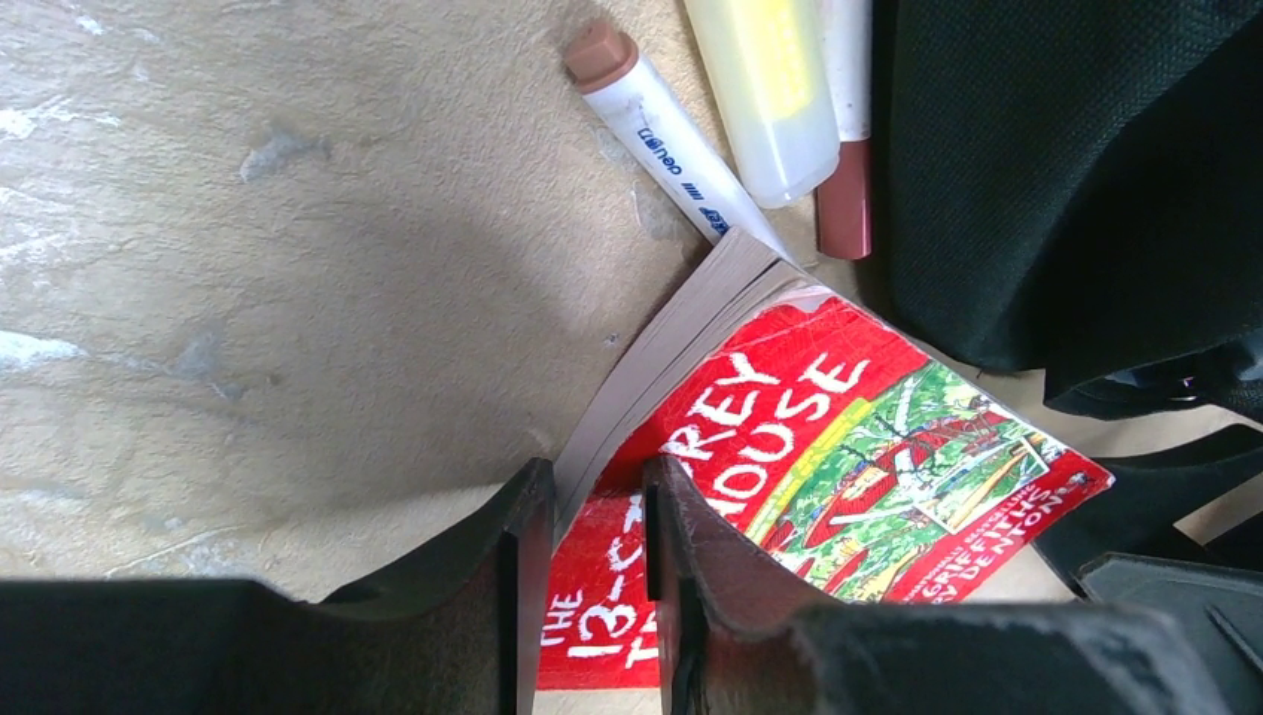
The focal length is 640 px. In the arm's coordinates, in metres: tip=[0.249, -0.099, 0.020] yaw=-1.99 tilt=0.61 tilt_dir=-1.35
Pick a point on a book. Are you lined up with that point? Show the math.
Book: pixel (852, 455)
Where the gripper would land if lowered vertically: (607, 471)
Offset right in the image: about 0.067 m
Offset up in the image: about -0.011 m (measured in the arm's xy plane; from this camera angle, the point appears above the landing spot)
Image right, in the arm's axes = (cos(yaw), sin(yaw)) = (cos(-1.99), sin(-1.99)) = (-0.407, -0.913)
Image up, in the arm's axes = (-sin(yaw), cos(yaw)) = (0.913, -0.407)
Move = offset right * image right + offset up * image up = 0.067 * (-0.407, -0.913) + (-0.011) * (0.913, -0.407) = (-0.037, -0.057) m
Goal = tip + move = (0.249, -0.099) + (-0.037, -0.057) = (0.212, -0.156) m
Distance to move = sqrt((-0.037)^2 + (-0.057)^2) = 0.068 m
Lined up (within 0.02 m)? 0.068 >= 0.02, so no
